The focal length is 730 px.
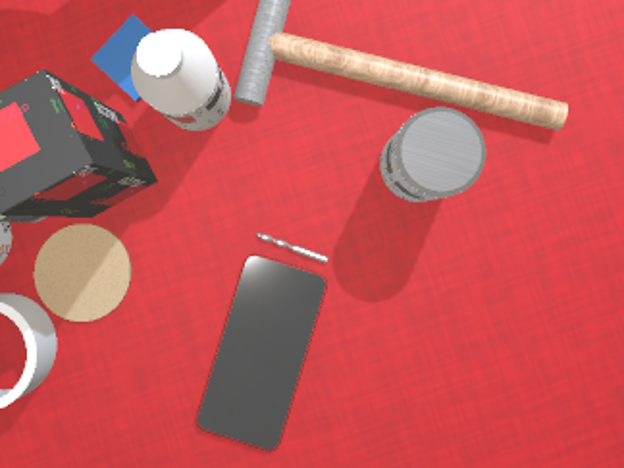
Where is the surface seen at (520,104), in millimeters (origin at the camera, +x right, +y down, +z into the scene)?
(179, -111, 624)

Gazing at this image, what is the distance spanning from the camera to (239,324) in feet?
2.108

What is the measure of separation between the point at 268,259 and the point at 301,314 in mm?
56

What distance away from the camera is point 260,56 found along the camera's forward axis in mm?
621

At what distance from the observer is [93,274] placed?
0.646m

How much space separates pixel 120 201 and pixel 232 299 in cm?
13.1

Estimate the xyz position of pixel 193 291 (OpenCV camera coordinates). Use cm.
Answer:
(-10.5, 5.1, 65.0)

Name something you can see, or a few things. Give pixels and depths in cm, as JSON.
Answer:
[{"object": "coaster", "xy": [81, 272], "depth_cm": 64.6}]

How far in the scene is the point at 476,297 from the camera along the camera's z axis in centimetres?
65.1

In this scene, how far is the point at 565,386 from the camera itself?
25.69 inches

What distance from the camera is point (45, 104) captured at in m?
0.451

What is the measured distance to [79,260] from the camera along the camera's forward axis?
64.5cm

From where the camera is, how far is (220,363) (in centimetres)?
64.3
